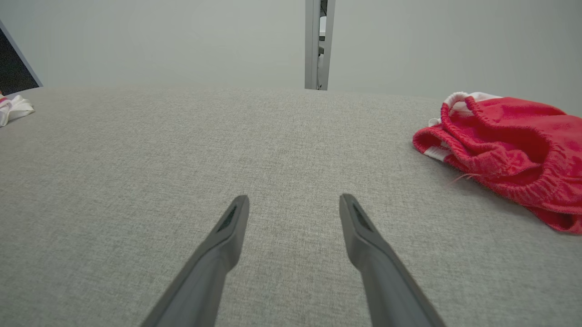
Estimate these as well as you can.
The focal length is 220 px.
Looking at this photo, what's the depth of the pale wall near (159, 40)?
Answer: About 528 mm.
How far does the camera sit from the spot at (229, 53)?
Answer: Its depth is about 518 mm.
Find the distance between the grey post near (312, 48) and the camera.
Answer: About 484 mm.
Where along the depth axis is the spot at (194, 240), counting from the camera?
Answer: Its depth is about 136 mm.
How far away does the spot at (54, 290) sit from the point where this was shot?
Answer: Maybe 114 mm.
Is the spot at (414, 140) located more distant from the camera compared to the spot at (78, 212)? True or false?
Answer: True.
Which is the far one, the spot at (143, 114) or the spot at (331, 28)?
Answer: My answer is the spot at (331, 28).
